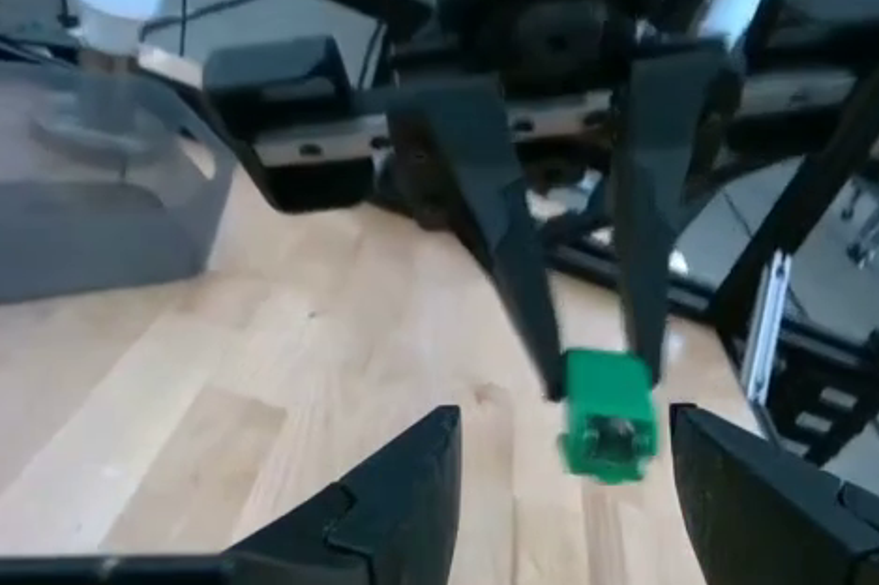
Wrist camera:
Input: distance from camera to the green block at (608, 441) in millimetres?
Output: 117 millimeters
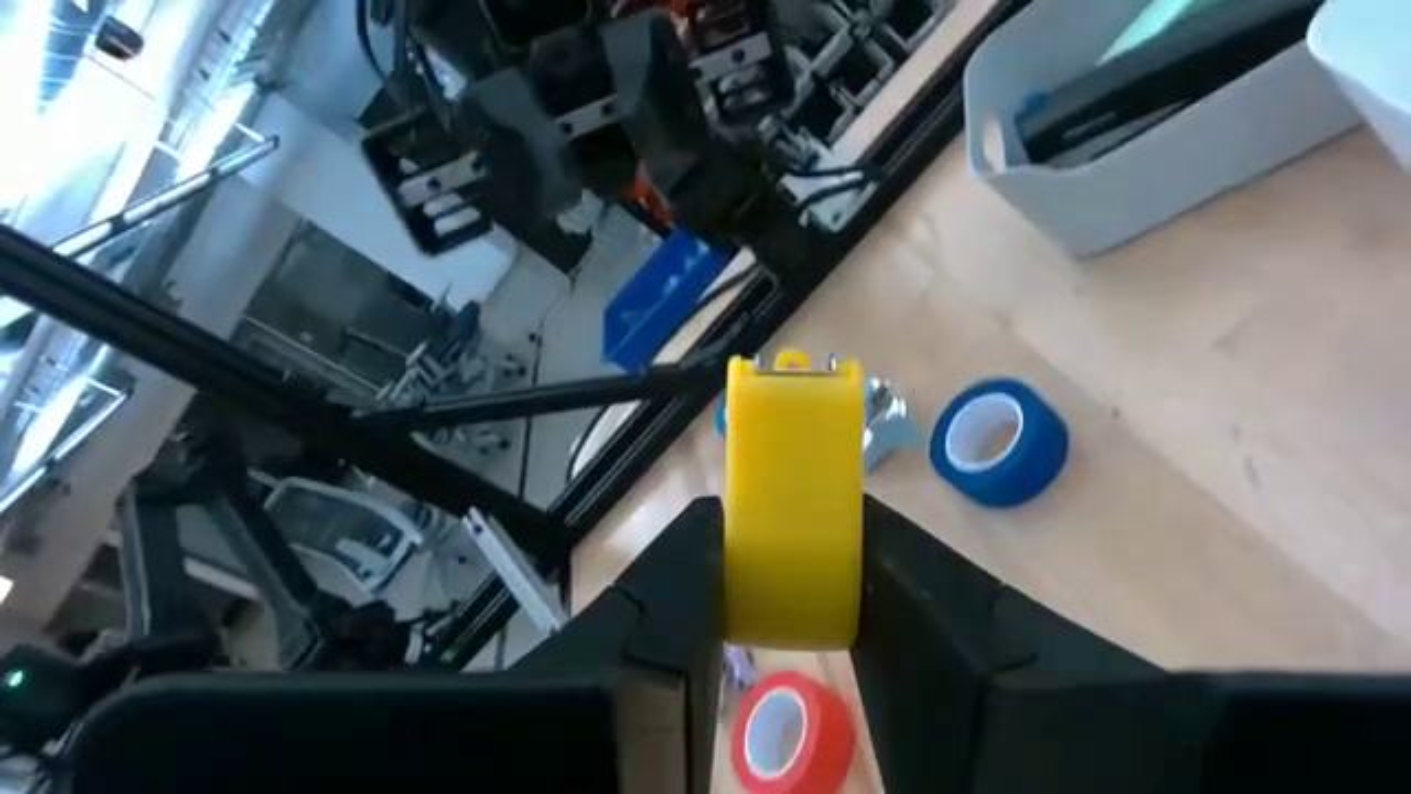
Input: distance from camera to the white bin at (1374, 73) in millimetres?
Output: 237 millimeters
